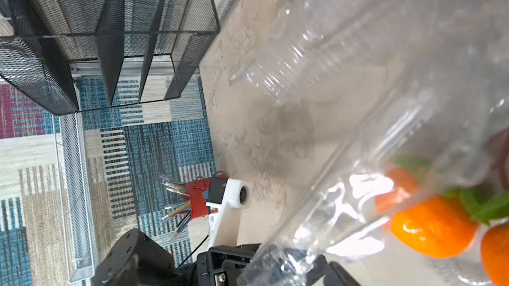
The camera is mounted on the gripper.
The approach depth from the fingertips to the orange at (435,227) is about 0.046 metres.
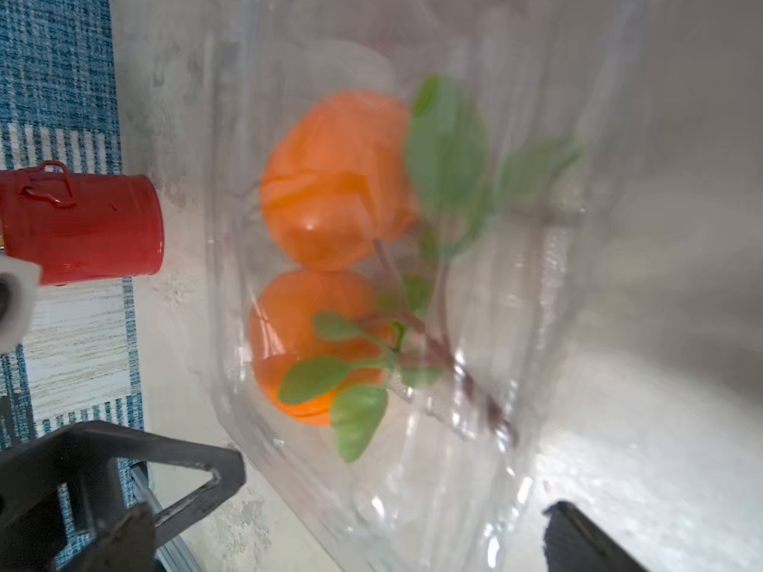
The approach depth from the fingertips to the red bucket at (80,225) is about 0.258 metres.
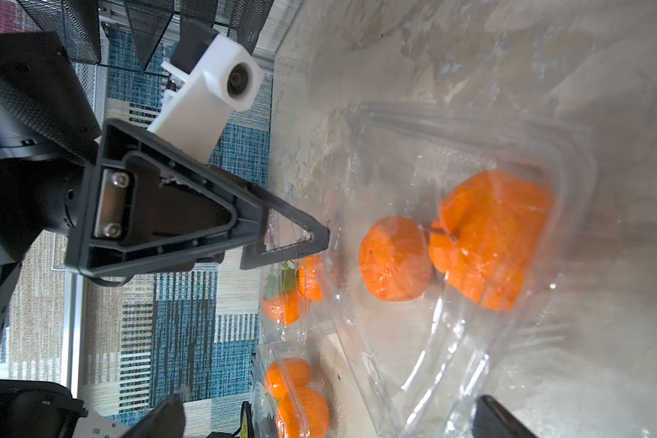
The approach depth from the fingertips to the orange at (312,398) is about 0.170 metres.
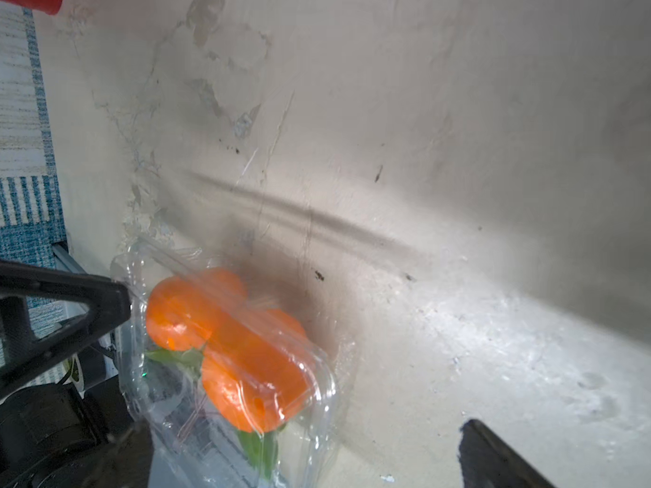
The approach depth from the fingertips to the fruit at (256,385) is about 0.052 metres.
